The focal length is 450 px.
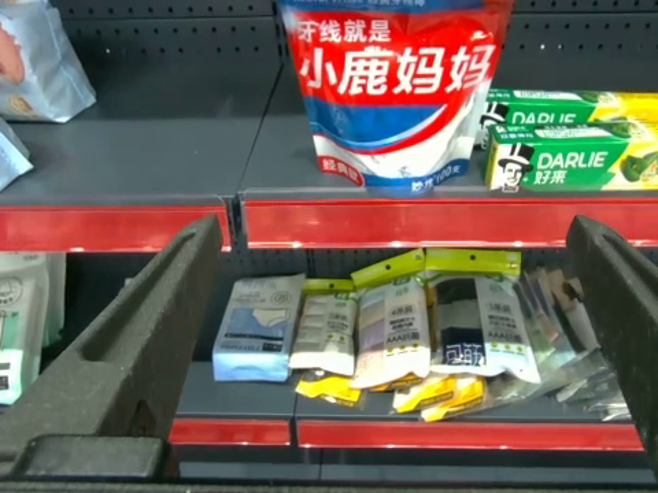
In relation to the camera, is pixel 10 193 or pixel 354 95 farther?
pixel 10 193

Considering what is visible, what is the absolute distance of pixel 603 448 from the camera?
684mm

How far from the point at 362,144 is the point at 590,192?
19.0cm

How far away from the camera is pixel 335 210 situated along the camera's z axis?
1.157 feet

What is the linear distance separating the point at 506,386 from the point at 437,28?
53.3 centimetres

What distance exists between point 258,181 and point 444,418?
0.48 metres

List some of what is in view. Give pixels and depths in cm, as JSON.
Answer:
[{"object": "red-and-blue pouch", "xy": [392, 89], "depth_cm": 30.0}, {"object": "green toothpaste boxes", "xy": [594, 137], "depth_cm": 32.8}]

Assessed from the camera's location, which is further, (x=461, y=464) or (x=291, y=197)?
(x=461, y=464)

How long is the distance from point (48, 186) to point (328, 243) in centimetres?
25.0

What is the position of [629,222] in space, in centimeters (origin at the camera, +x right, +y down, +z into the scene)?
(24.5, -2.0, 35.1)

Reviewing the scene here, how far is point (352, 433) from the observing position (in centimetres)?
67.5

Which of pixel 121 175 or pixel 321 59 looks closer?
pixel 321 59

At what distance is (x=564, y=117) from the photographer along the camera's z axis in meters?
0.36

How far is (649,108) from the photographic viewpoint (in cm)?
35.9

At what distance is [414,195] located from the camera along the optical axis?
0.35m

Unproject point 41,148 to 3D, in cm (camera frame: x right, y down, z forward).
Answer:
(-28.0, -9.6, 45.4)

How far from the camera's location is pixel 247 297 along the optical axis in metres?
0.78

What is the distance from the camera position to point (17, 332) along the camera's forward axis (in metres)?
0.72
